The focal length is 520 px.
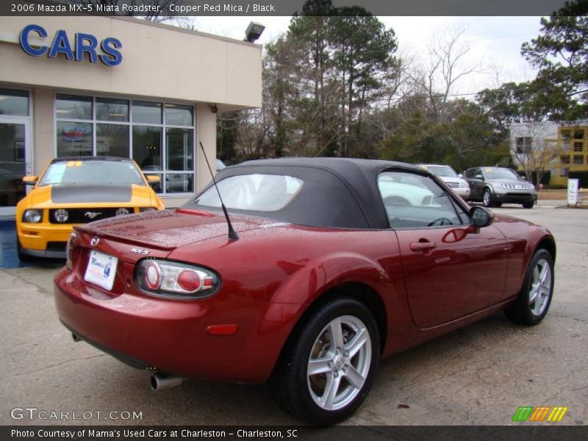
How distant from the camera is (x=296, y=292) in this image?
8.43ft

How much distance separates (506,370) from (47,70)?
1193 centimetres

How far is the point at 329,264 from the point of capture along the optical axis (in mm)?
2738

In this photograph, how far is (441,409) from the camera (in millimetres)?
3039

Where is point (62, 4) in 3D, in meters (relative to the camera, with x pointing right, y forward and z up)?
(-5.64, 12.55, 5.26)

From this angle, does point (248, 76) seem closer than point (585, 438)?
No

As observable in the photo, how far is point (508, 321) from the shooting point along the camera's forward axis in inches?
189

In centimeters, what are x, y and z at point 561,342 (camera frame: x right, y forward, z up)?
(219, 422, -100)

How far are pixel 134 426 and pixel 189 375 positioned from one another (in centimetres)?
62

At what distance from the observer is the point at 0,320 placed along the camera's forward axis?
459 cm

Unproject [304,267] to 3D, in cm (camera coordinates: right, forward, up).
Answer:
(5, 265, -24)

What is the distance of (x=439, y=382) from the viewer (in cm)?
343

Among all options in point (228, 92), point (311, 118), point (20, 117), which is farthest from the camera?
point (311, 118)

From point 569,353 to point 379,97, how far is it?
4286 cm

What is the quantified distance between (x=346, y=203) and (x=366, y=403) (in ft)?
4.00

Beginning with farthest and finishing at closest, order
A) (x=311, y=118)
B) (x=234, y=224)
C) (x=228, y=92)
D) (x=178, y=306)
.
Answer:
(x=311, y=118) > (x=228, y=92) > (x=234, y=224) > (x=178, y=306)

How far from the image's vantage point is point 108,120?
13688 millimetres

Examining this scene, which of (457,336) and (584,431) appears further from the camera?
(457,336)

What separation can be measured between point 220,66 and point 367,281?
13.4 metres

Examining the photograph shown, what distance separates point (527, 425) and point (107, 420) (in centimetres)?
233

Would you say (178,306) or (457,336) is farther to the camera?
(457,336)

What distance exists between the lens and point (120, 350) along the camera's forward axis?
8.37 ft

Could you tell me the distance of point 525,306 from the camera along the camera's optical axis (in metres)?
4.47
